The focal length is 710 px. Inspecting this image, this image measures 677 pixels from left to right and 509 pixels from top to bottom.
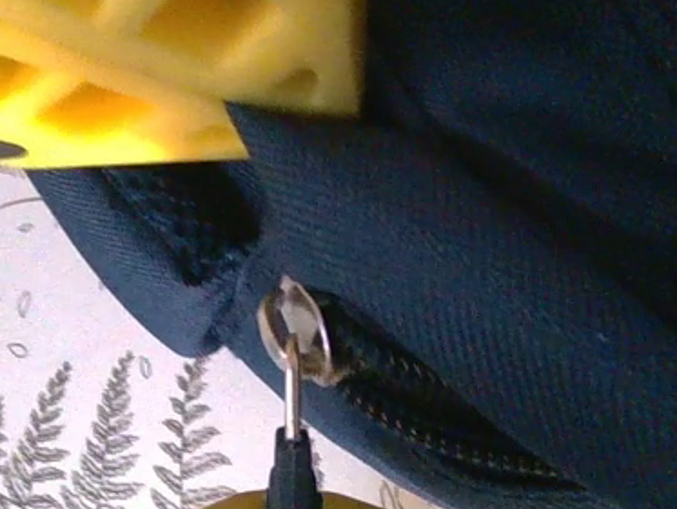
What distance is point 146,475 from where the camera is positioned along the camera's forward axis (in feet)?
0.508

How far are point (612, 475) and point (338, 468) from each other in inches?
2.98

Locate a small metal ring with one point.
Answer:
[294,329]

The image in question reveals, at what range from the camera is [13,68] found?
0.198ft

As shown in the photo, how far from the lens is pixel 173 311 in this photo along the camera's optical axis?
0.367 feet

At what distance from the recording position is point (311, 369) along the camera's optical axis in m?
0.090

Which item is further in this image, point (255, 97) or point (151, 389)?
point (151, 389)

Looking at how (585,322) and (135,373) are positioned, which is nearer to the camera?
(585,322)

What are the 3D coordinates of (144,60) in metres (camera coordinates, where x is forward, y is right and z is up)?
(0.059, -0.017, 0.016)

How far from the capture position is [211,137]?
0.257 ft

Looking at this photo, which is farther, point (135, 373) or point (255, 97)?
point (135, 373)

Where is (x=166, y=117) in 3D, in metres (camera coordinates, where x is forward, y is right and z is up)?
(0.072, -0.018, 0.014)

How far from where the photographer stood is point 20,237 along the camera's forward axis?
188mm

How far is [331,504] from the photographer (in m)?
0.086

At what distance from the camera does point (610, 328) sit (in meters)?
0.074

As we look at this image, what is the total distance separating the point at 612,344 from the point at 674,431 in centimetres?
1.0

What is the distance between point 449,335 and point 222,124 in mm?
33
